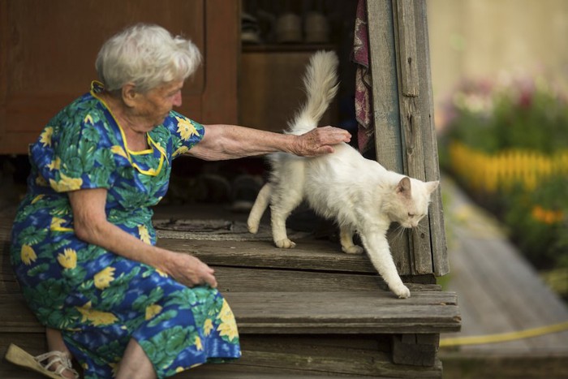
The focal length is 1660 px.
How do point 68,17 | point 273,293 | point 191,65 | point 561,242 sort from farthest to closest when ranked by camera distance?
point 561,242 > point 68,17 > point 273,293 > point 191,65

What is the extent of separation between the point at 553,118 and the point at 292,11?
8.71m

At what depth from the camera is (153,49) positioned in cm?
555

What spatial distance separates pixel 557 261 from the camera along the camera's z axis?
16.0 metres

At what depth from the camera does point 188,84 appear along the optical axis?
9461mm

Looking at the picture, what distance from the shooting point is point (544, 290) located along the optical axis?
48.5 ft

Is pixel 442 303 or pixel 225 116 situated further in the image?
pixel 225 116

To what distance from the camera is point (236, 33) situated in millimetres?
9500

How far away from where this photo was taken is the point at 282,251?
7.43m

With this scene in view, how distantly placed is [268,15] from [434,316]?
208 inches

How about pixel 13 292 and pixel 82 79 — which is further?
pixel 82 79

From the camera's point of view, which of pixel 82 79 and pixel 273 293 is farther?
pixel 82 79

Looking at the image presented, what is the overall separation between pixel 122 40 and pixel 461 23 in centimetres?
1966

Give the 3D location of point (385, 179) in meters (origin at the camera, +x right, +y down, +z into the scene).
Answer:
(0.42, -0.04, 6.95)

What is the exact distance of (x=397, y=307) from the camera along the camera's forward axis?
6.56 meters

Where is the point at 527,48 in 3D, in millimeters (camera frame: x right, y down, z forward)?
(3609, -2097, 24641)

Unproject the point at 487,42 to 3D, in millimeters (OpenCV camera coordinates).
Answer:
(3041, -2198, 24828)

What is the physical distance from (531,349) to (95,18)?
4.63 metres

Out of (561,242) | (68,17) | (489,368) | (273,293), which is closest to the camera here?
(273,293)

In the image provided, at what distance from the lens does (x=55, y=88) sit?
363 inches

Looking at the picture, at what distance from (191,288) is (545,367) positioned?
6.78 meters

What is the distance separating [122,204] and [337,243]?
2.14 meters

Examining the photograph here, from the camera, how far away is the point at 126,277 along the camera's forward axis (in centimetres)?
562
